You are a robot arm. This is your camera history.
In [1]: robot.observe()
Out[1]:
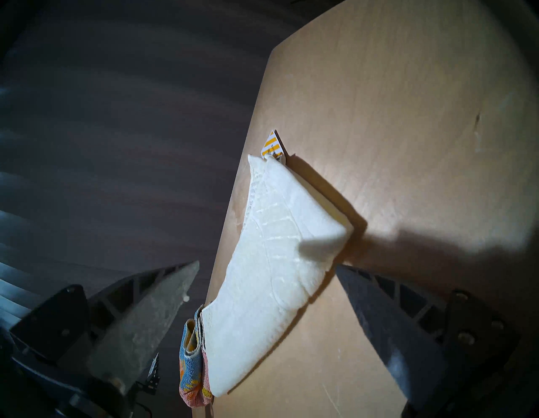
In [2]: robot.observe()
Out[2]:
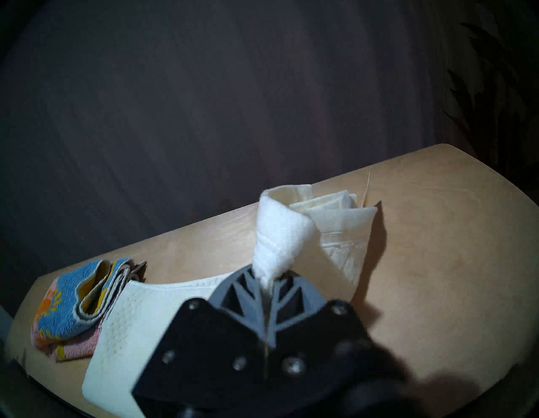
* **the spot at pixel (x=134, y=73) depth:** 674 mm
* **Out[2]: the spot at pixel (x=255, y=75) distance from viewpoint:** 693 mm
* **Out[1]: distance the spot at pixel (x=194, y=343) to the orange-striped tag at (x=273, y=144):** 414 mm
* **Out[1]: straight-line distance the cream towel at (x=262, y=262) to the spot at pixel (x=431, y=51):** 225 mm
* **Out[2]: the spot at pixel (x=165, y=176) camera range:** 915 mm
